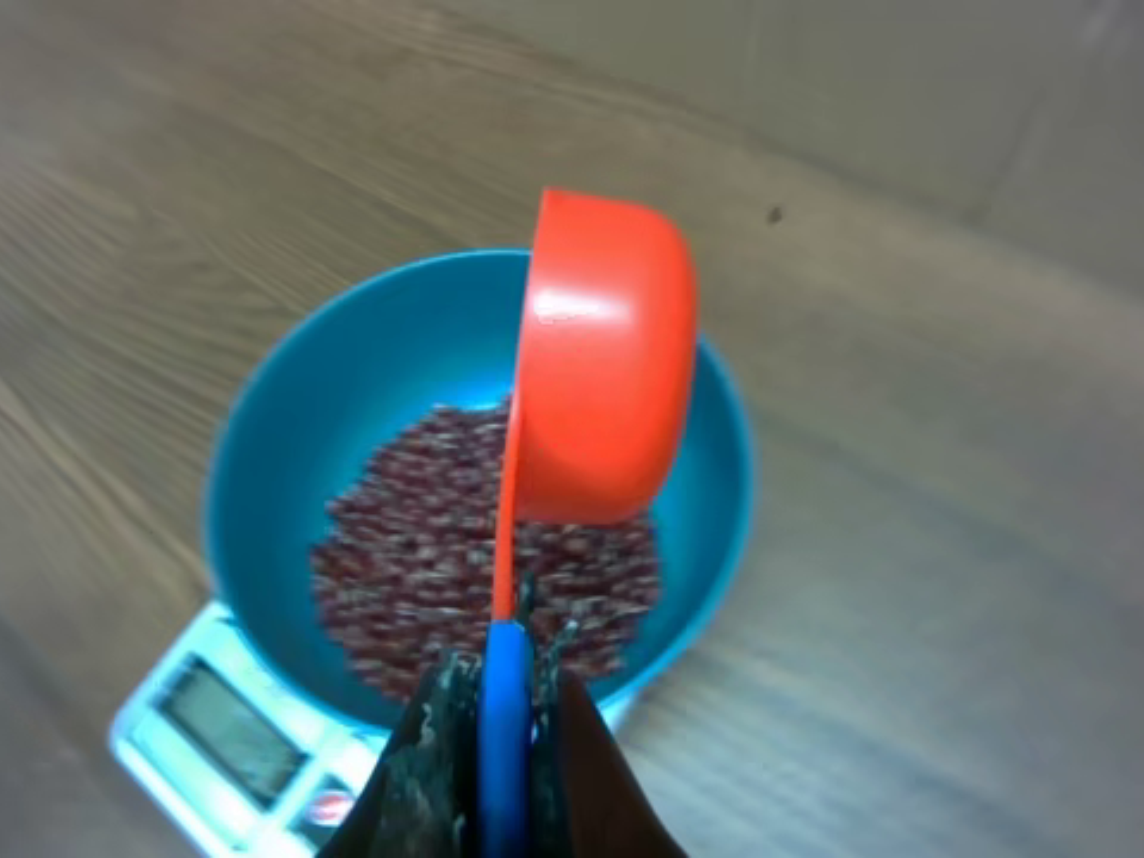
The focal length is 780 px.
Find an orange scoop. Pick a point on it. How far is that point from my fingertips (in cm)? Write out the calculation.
Where the fingertips would meet: at (525, 709), depth ≈ 9.5 cm
Orange scoop: at (611, 296), depth ≈ 12.3 cm
Forward = object depth − fingertip depth = 12.3 − 9.5 = 2.8 cm
Right of the fingertips ≈ 1.4 cm
Down from the fingertips ≈ -5.5 cm
Total distance = √(forward² + right² + down²) = √(2.8² + 1.4² + (-5.5)²) = 6.3 cm
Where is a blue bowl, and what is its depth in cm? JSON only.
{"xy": [403, 346], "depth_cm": 30.2}
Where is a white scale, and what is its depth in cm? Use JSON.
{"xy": [251, 766], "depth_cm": 28.1}
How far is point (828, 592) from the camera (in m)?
0.31
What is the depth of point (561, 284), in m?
0.12
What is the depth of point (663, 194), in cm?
44.2
